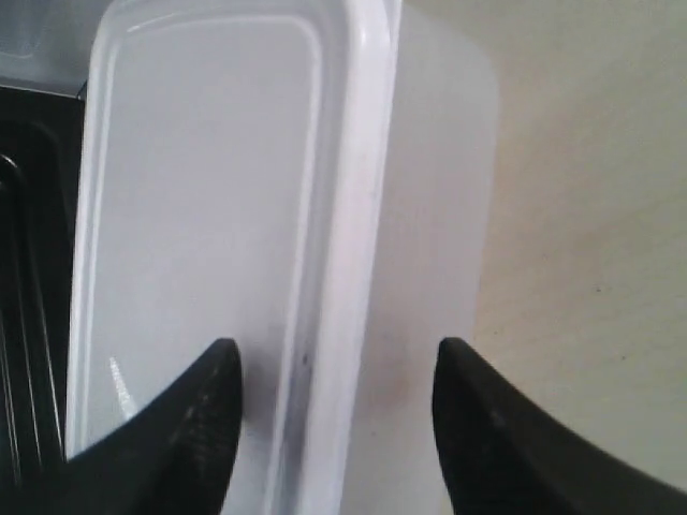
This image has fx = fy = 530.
How far left/right must the TCP travel to sit in line with the container seen at 214,192? Give it in cm. Format: JSON Count right as positive.
Answer:
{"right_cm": -3}
What is the projected distance from the fingertips to the container seen at 214,192 along the approach direction? Give it in cm. Format: JSON
Answer:
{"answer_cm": 3}
In the eye-in-hand camera, how far vertically is the container seen at 214,192 from the gripper's approach line? Give it in cm. Format: JSON Use signs: + is down.
Answer:
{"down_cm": -3}
